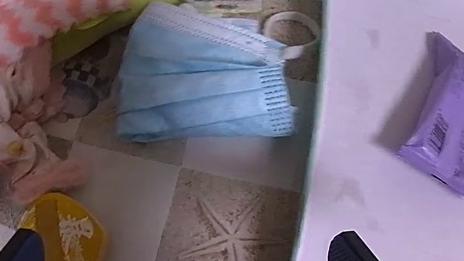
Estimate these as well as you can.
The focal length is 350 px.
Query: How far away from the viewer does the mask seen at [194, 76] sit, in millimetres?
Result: 172 mm
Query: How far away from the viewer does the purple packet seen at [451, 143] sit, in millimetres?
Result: 143 mm
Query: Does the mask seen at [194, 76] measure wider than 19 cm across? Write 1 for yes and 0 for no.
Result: 0
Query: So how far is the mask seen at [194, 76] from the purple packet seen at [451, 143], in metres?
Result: 0.141 m
